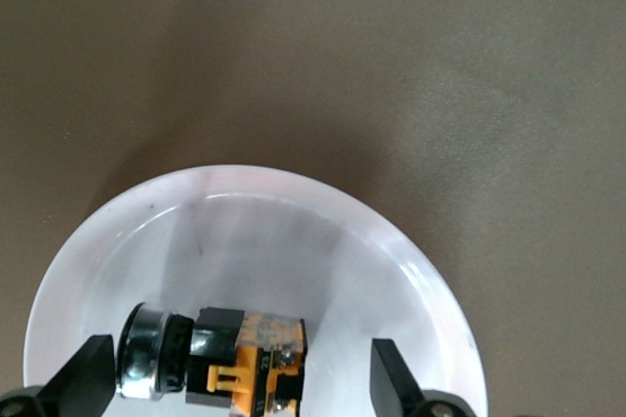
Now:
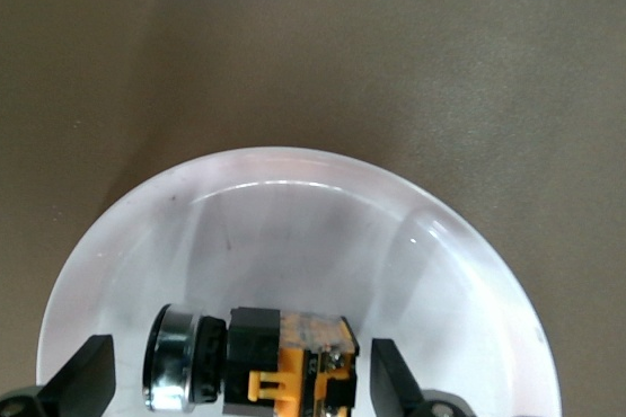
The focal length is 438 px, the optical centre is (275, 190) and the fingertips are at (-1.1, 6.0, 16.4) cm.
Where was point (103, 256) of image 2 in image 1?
[85, 258]
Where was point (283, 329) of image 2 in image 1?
[243, 329]
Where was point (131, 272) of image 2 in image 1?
[111, 273]
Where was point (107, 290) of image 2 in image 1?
[89, 289]
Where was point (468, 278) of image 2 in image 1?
[413, 290]
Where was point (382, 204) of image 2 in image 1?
[340, 220]
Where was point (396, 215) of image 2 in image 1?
[352, 231]
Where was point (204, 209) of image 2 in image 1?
[179, 217]
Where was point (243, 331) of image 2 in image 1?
[206, 329]
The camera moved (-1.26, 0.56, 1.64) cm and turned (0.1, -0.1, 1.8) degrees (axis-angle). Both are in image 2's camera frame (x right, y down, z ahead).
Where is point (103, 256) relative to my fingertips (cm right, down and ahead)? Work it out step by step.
Same point in image 1: (85, 258)
Lens distortion: small
Corrected for the turn = (85, 258) rotated by (-0.1, 0.1, -1.8) degrees = (88, 265)
Parallax in x = 88 - 103 = -15 px
Pixels from centre = 88 - 275 = -187 px
Depth = (focal length * move right - pixels from centre * move ahead) / parallax = (438 * (-1.26) - (-187) * 1.64) / (-15) = (-551.88 - (-306.68)) / (-15) = -245.2 / (-15) = 16.3 cm
Right of the camera = (x - centre x) * depth / focal length = (103 - 275) * 16.3 / 438 = -6.4 cm
Down from the camera = (y - centre y) * depth / focal length = (256 - 190) * 16.3 / 438 = 2.5 cm
Offset = (right, down, depth) - fingertips = (-6.4, 2.5, 16.3) - (-1.1, 6.0, 16.4) = (-5.3, -3.5, -0.1) cm
Would closing now pinch that exact spot? no
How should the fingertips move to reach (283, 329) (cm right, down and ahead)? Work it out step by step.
Same point in image 1: (243, 329)
Lens distortion: small
Corrected for the turn = (243, 329) rotated by (-0.1, 0.1, -1.8) degrees = (248, 331)
Parallax in x = 248 - 283 = -35 px
Pixels from centre = 248 - 275 = -27 px
Depth = (focal length * move right - pixels from centre * move ahead) / parallax = (438 * (-1.26) - (-27) * 1.64) / (-35) = (-551.88 - (-44.28)) / (-35) = -507.6 / (-35) = 14.5 cm
Right of the camera = (x - centre x) * depth / focal length = (283 - 275) * 14.5 / 438 = 0.3 cm
Down from the camera = (y - centre y) * depth / focal length = (329 - 190) * 14.5 / 438 = 4.6 cm
Offset = (right, down, depth) - fingertips = (0.3, 4.6, 14.5) - (-1.1, 6.0, 16.4) = (1.4, -1.4, -1.9) cm
Would closing now pinch that exact spot? maybe
